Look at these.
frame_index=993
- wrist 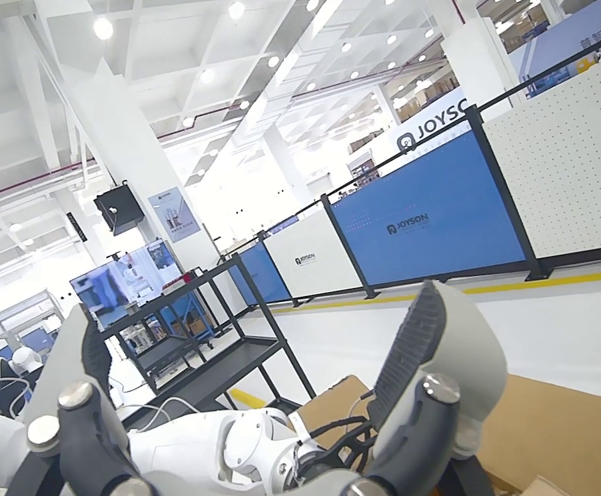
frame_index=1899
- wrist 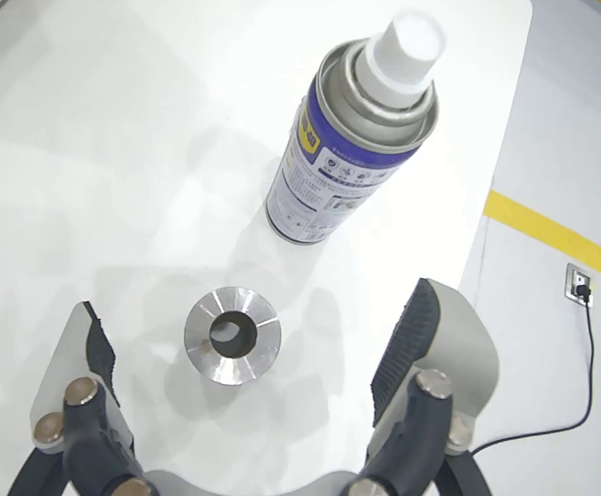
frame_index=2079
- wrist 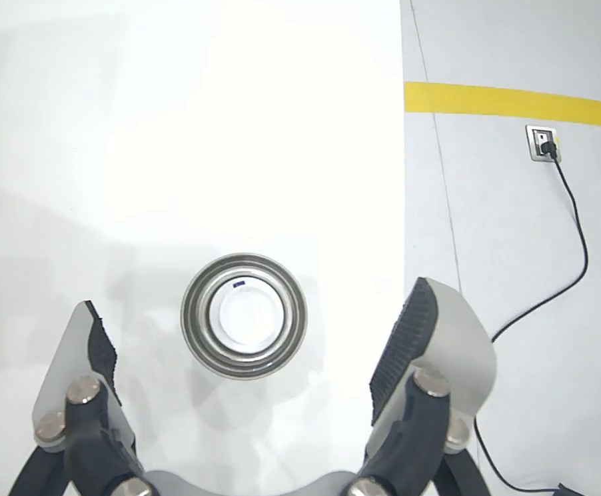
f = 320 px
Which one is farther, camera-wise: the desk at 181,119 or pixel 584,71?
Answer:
Pixel 584,71 is further.
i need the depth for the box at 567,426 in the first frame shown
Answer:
Somewhere near 32.8cm.
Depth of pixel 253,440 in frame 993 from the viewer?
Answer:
Its depth is about 36.6cm.
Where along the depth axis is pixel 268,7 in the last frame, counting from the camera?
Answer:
The camera is 25.3cm from pixel 268,7 in the last frame.
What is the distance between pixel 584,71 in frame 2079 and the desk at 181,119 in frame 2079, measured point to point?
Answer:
161.4cm
